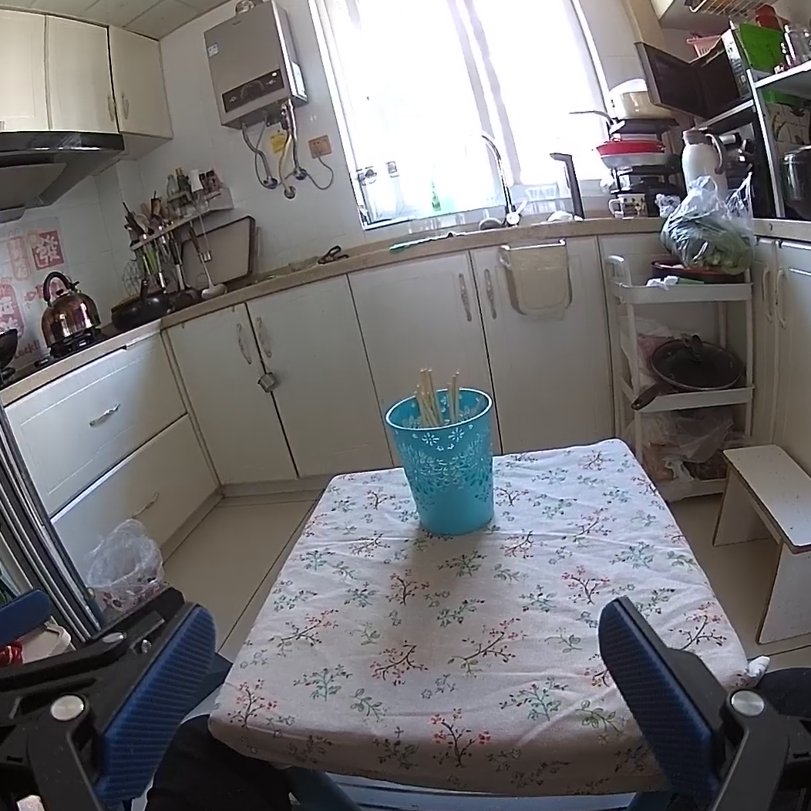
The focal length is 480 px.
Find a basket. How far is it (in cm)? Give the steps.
Location: (448, 464)
Opposite edges: (404, 471), (492, 457)
Size in pixels = √((492 - 404)² + (471 - 457)²) = 89 px
Actual size ≈ 10.7 cm
Distance from the camera = focal length · actual size / size in pixels = 480 · 10.7 / 89 = 57.7 cm
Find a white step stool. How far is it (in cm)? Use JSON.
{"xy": [774, 499], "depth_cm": 72.6}
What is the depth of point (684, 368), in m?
1.09
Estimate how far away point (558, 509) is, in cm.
60.1
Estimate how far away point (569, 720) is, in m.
0.33
